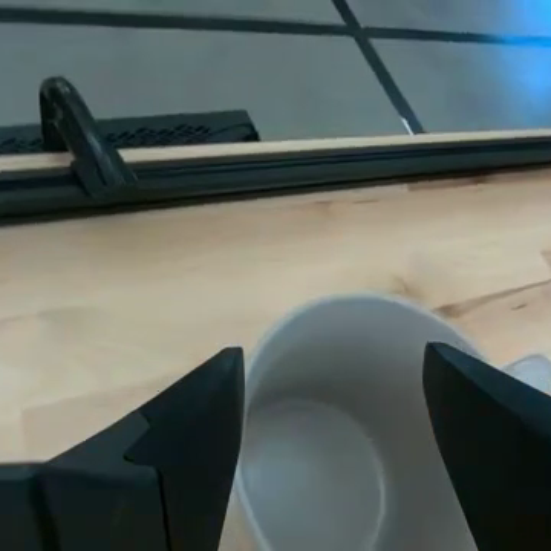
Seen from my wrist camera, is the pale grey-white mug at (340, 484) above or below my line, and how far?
Down: 11.3 cm.
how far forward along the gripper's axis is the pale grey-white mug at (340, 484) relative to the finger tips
Approx. 8.9 cm.
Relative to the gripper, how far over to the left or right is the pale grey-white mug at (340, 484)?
Right: 1.5 cm.
